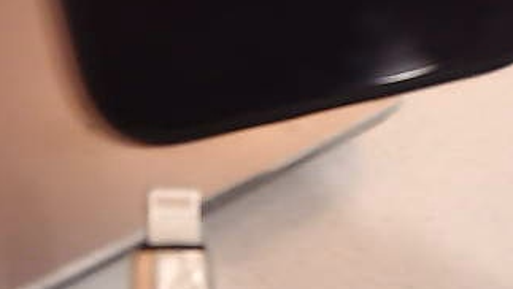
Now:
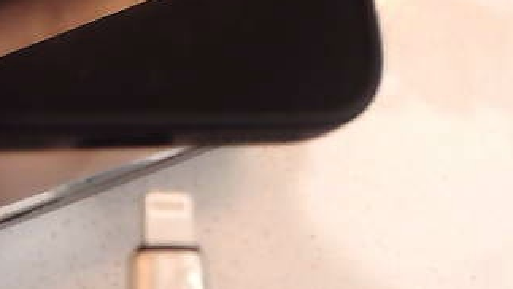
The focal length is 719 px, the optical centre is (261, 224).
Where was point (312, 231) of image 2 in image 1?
[418, 216]
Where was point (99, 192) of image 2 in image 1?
[221, 201]
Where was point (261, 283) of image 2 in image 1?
[374, 269]
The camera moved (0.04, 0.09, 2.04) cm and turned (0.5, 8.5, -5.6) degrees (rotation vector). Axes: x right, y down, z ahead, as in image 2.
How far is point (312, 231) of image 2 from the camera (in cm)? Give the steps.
In image 1: (418, 216)
Lens distortion: small
With the camera's turn undone = (418, 216) rotated by (-0.5, -8.5, 5.6) degrees = (309, 232)
Disparity in x = 309 − 312 = -3 px, too small to triangulate
Depth by eye ≈ 25.4 cm
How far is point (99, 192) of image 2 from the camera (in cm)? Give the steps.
In image 1: (221, 201)
Lens distortion: small
With the camera's turn undone = (221, 201) rotated by (-0.5, -8.5, 5.6) degrees = (115, 198)
Disparity in x = 115 − 99 = 16 px
Pixels from centre = 115 − 261 = -146 px
Depth = (focal length × move right − pixels from centre × move ahead) / disparity = (719 × 0.04 − (-146) × 2.04) / 16 = (28.76 − (-297.84)) / 16 = 326.6 / 16 = 20.4 cm
